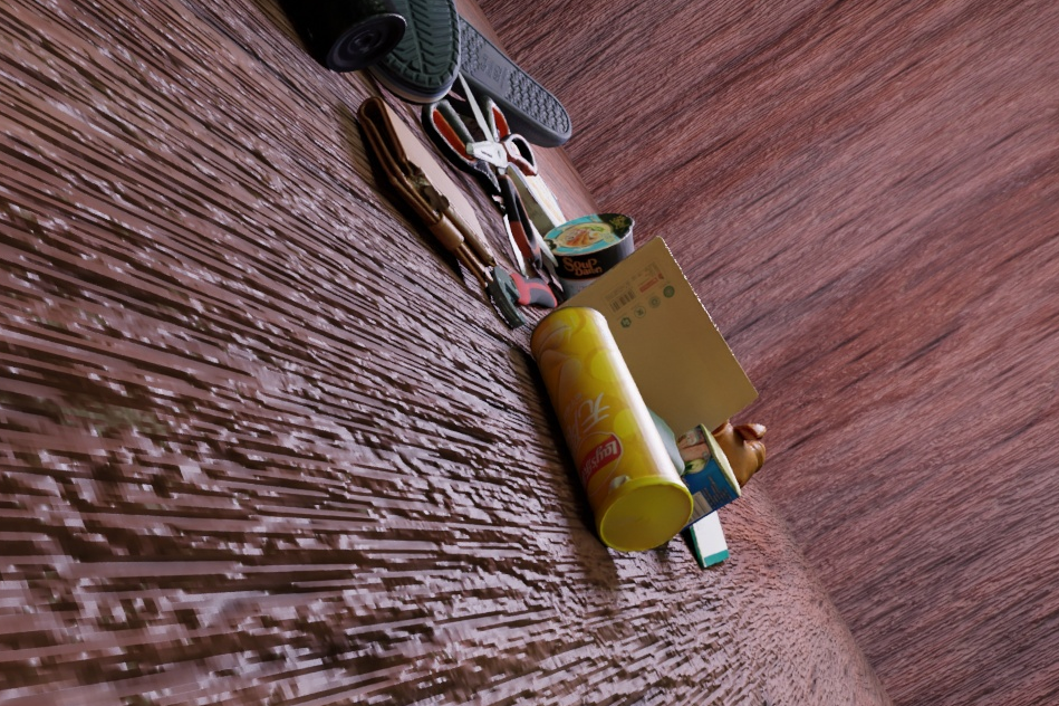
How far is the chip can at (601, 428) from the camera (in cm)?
79.2
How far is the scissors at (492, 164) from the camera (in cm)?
108.0
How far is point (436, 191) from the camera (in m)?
0.764
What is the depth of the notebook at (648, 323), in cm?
102.3
